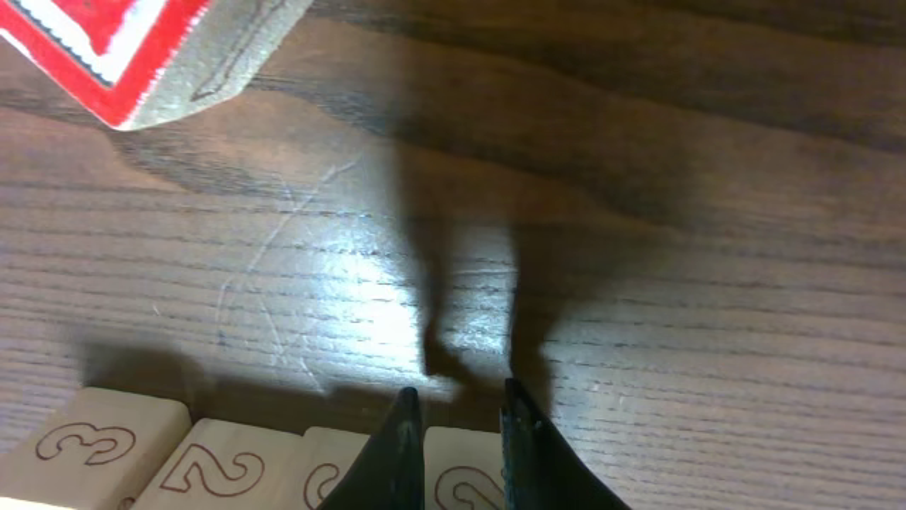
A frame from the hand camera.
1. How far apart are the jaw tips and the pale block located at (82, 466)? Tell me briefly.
The distance separating the pale block located at (82, 466) from the fingertips is 8.0 centimetres.
